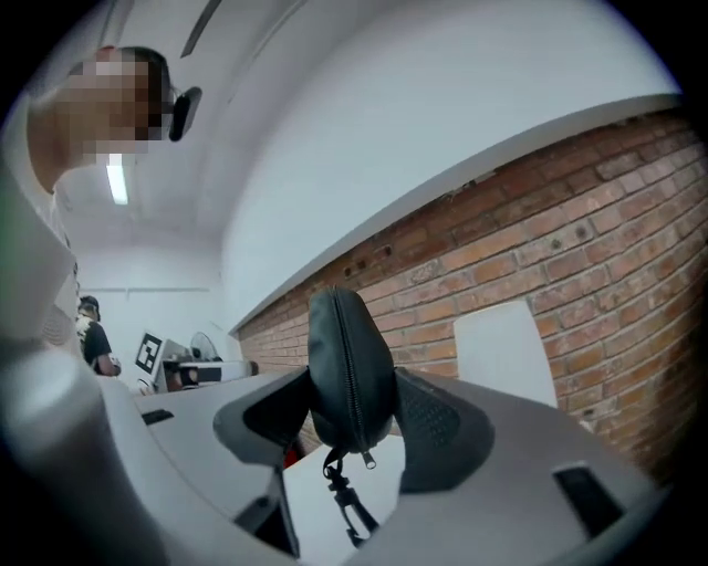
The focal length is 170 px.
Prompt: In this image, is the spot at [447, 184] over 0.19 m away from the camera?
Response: yep

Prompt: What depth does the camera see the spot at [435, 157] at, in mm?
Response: 309

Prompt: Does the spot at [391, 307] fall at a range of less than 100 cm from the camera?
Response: yep

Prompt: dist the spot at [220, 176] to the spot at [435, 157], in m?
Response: 2.279

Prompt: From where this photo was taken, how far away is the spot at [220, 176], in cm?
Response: 142.8

